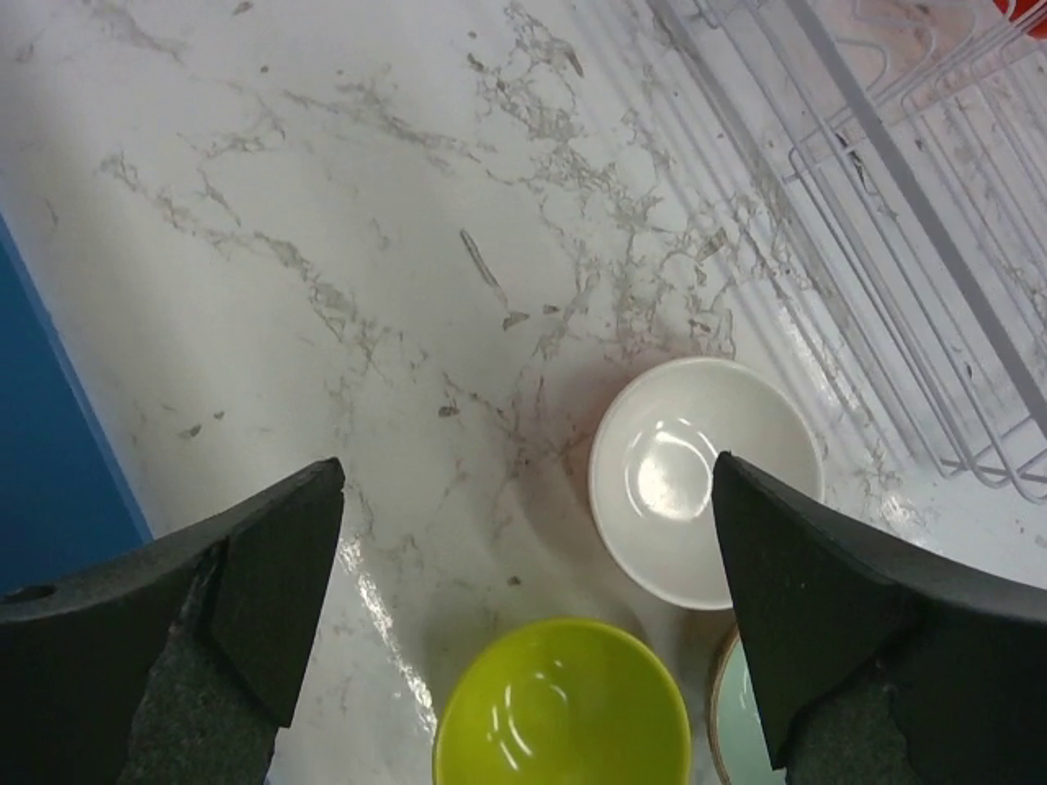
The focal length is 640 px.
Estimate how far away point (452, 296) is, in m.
0.35
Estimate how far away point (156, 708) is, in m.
0.08
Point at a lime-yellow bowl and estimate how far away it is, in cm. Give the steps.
Position in the image: (565, 702)
Endpoints: (450, 701), (681, 701)
Apparent size = 681 - 450 = 231 px
True size ≈ 10.1 cm
Distance = focal length * true size / apparent size = 640 * 10.1 / 231 = 28.0 cm
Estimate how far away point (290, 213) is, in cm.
33.8
